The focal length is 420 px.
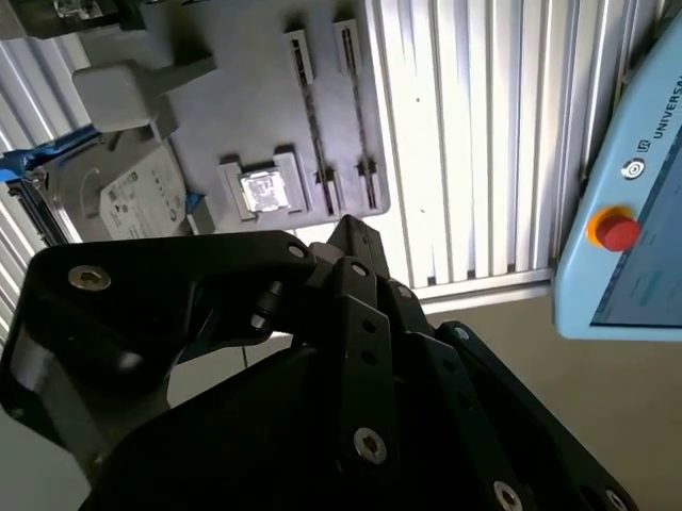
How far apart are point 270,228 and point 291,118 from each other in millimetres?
101

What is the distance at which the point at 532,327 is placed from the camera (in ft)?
1.563

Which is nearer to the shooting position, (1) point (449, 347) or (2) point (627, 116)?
(1) point (449, 347)

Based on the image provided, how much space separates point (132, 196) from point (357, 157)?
0.173m

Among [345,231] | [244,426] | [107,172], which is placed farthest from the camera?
[107,172]

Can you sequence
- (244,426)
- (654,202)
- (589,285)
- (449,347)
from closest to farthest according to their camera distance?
1. (244,426)
2. (449,347)
3. (654,202)
4. (589,285)

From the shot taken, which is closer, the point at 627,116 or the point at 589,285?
the point at 627,116

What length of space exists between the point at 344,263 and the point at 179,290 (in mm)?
48

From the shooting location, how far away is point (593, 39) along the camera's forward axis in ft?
1.018

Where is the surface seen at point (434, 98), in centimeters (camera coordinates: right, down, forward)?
(7.5, -12.4, 33.3)

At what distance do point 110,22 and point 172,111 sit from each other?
0.246 feet

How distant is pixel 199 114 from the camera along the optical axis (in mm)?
333

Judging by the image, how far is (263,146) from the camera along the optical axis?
34.7cm

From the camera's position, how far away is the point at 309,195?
0.364 m

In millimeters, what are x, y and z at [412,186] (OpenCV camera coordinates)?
(65, -60, 373)

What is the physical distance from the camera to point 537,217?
0.388 m

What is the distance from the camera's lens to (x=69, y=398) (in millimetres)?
66

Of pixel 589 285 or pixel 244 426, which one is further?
pixel 589 285

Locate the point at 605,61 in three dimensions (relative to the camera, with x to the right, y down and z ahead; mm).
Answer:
(203, -148, 318)

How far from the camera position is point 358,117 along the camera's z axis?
1.097 ft

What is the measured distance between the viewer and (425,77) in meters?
0.325

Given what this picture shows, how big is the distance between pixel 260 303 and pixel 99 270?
0.038m

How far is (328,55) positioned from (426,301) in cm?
25.6
